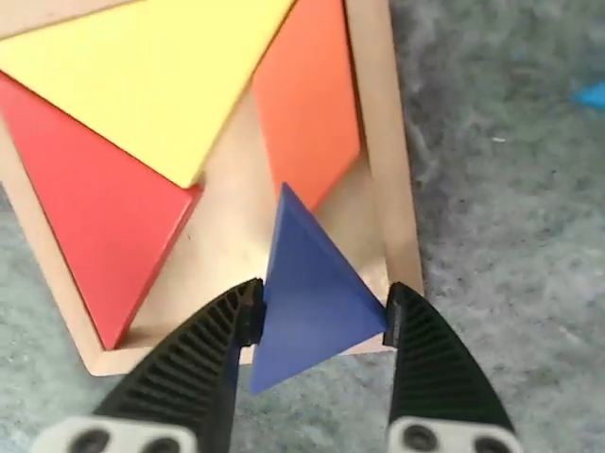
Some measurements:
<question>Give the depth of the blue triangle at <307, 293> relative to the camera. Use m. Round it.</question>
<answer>It's 0.11 metres away.</answer>
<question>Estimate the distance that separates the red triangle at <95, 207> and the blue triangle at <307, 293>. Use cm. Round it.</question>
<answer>They're about 7 centimetres apart.</answer>
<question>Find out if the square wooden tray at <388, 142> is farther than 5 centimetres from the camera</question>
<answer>Yes.</answer>
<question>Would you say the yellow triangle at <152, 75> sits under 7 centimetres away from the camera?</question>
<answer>No.</answer>
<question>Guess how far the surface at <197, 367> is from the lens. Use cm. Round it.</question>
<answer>The camera is 9 centimetres from the surface at <197, 367>.</answer>
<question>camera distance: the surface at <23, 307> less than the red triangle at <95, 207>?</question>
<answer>No.</answer>
